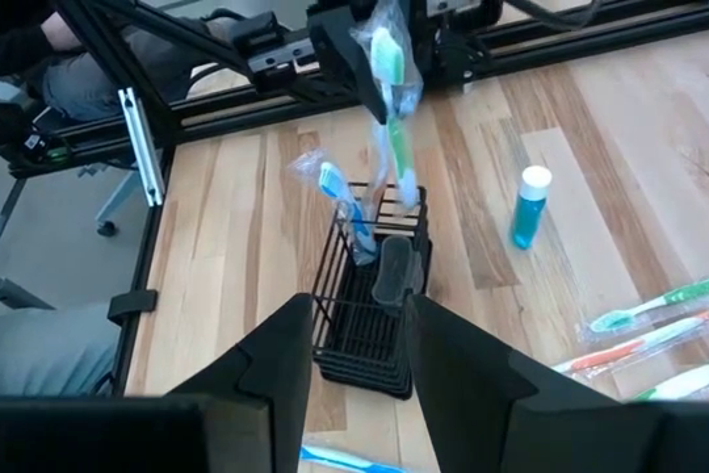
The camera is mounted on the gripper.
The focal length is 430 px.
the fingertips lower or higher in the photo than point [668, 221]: lower
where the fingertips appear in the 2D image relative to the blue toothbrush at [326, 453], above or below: above
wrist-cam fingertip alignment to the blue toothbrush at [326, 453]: left by 0.4 cm and down by 24.1 cm
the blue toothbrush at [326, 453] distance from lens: 35.9 cm
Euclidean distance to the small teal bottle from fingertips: 29.8 cm
